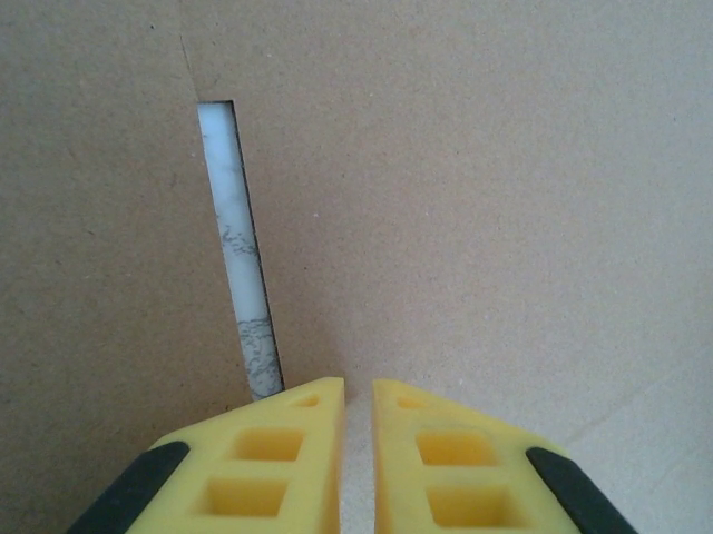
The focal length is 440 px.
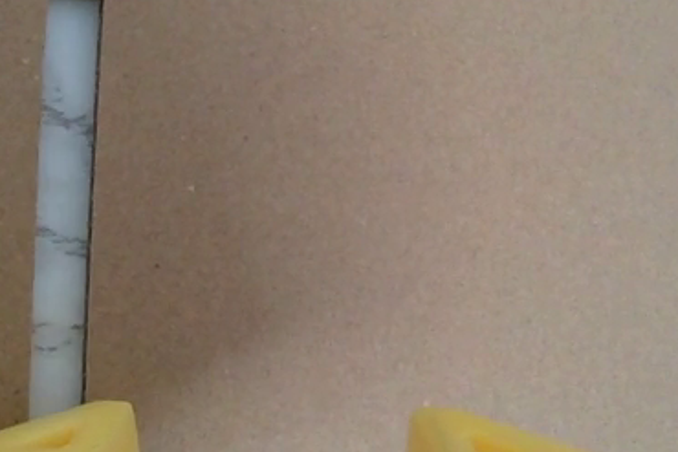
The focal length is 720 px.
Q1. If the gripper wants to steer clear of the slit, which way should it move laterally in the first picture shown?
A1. right

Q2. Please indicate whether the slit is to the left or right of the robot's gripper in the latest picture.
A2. left

